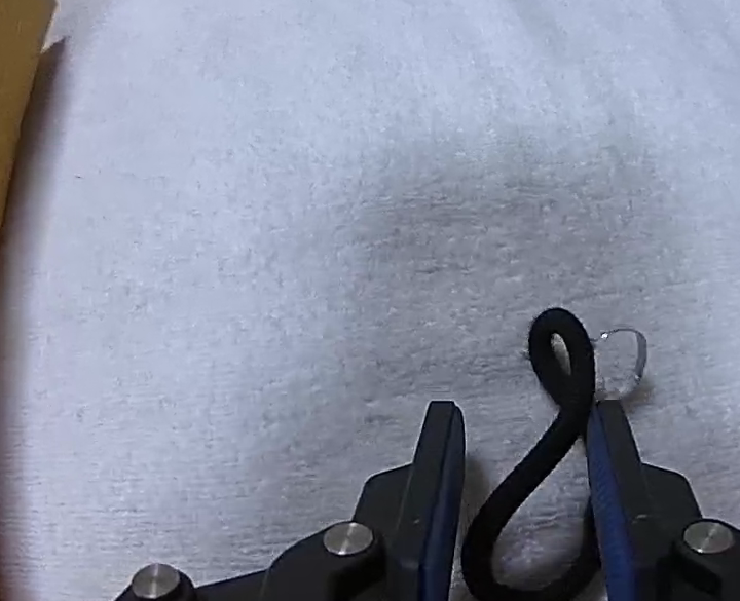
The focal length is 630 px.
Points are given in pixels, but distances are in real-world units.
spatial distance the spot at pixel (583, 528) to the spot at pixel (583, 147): 107 millimetres
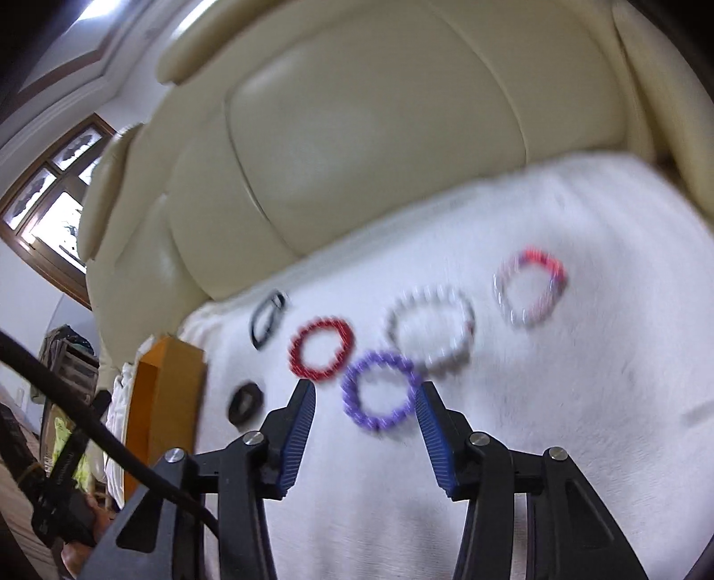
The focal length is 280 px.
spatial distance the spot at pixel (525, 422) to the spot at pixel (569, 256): 115 millimetres
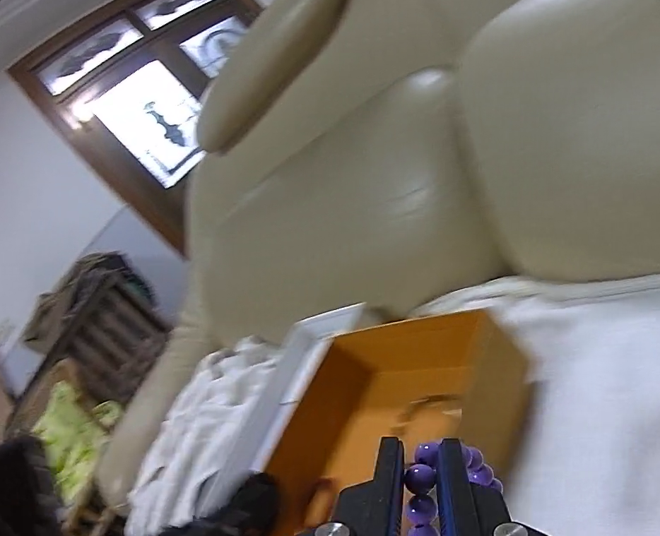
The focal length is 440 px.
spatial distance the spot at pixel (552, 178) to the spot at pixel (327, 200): 299 millimetres
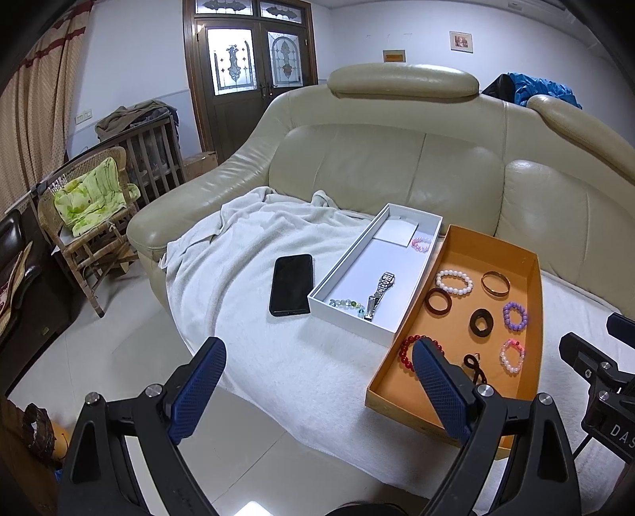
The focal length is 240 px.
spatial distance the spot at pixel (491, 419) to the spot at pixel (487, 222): 575 millimetres
